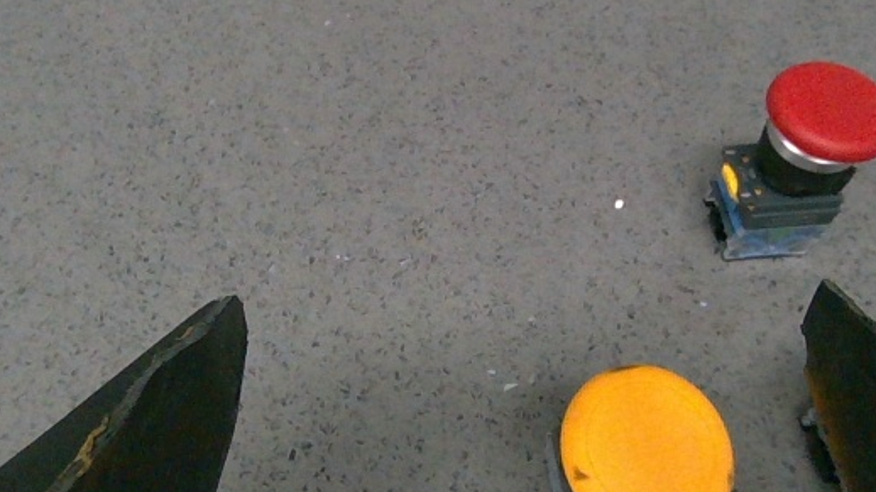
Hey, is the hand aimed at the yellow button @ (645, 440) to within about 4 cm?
No.

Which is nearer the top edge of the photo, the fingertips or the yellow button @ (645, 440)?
The fingertips are nearer the top of the photo than the yellow button @ (645, 440).

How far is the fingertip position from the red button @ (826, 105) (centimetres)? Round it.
approx 15 cm

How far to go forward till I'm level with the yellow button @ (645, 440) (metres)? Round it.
It's 0.02 m.

